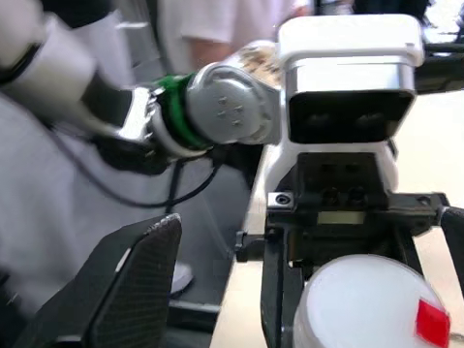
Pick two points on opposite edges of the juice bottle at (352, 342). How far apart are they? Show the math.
Real size ≈ 3.7 cm
Edges: (293, 342), (448, 342)
Apparent size = 448 - 293 = 155 px
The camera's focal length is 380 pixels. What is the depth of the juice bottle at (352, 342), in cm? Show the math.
Distance = focal length · real size / apparent size = 380 · 3.7 / 155 = 9.1 cm
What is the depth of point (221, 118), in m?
0.280
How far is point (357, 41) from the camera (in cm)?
11.3
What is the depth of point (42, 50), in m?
0.247
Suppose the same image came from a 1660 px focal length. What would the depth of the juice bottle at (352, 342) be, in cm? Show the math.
Distance = focal length · real size / apparent size = 1660 · 3.7 / 155 = 39.6 cm
